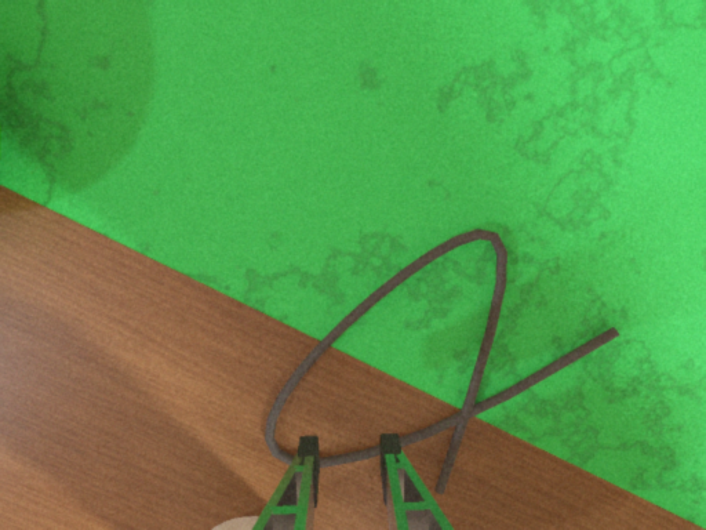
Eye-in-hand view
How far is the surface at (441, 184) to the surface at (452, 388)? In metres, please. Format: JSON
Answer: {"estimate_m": 0.081}
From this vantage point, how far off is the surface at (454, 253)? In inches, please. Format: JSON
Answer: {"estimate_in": 7.2}
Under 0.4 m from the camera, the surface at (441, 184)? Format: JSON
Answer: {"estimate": true}
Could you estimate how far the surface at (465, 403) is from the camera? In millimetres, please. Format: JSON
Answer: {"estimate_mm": 193}
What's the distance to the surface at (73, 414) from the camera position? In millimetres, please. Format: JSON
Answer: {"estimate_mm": 198}
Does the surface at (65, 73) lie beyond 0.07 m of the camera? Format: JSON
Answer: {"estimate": true}
